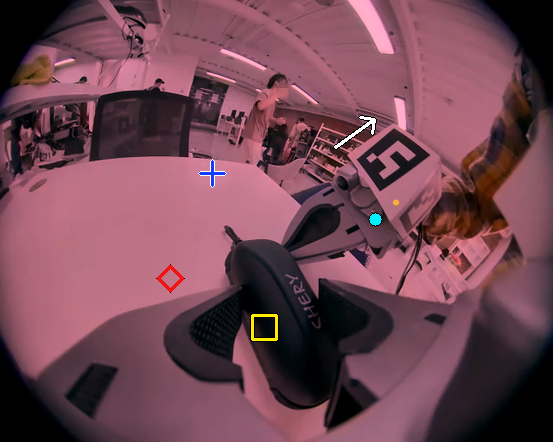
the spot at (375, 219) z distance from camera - 107 mm
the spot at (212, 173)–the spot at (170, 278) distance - 287 mm
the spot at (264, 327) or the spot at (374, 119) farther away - the spot at (374, 119)
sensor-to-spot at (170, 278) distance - 109 mm
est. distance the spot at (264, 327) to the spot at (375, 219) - 138 mm
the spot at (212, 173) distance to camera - 318 mm
